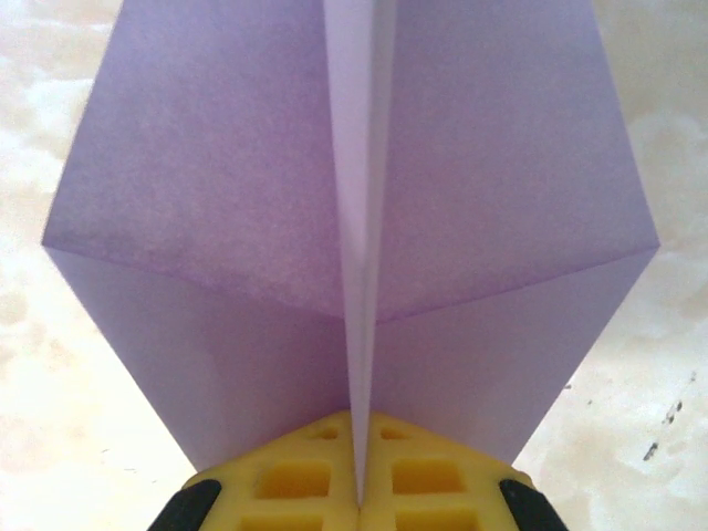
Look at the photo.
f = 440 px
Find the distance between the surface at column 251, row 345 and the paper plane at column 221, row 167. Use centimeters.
I get 3.3 centimeters.
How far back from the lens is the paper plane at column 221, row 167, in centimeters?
The depth is 7.9 centimeters.
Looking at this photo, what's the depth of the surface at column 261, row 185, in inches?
The surface at column 261, row 185 sits about 3.1 inches away.
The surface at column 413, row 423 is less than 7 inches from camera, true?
yes
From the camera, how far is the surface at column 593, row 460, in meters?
I'd say 0.129 meters.
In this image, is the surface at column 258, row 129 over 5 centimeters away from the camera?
yes
